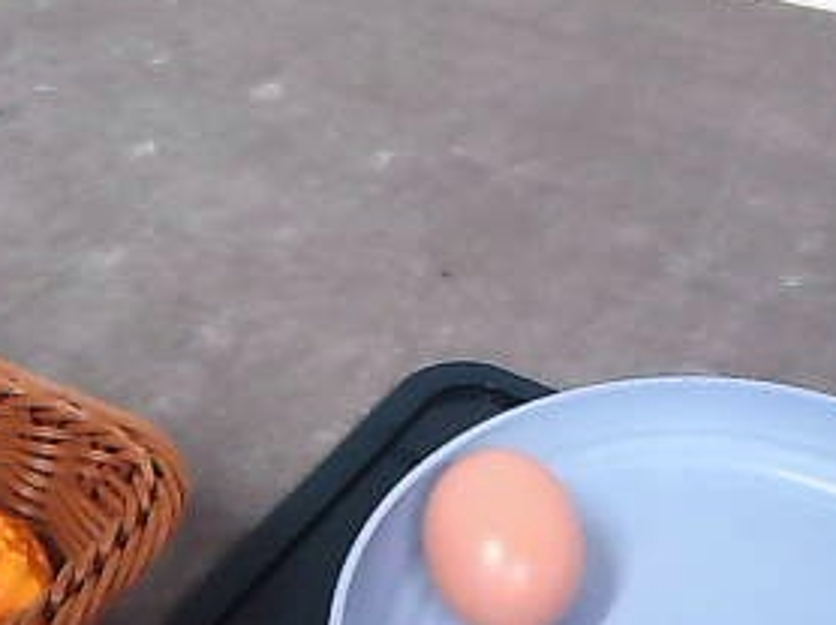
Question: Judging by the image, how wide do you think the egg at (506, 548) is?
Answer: Best guess: 4.9 cm.

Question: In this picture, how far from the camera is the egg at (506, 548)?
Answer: Somewhere near 34.8 cm.

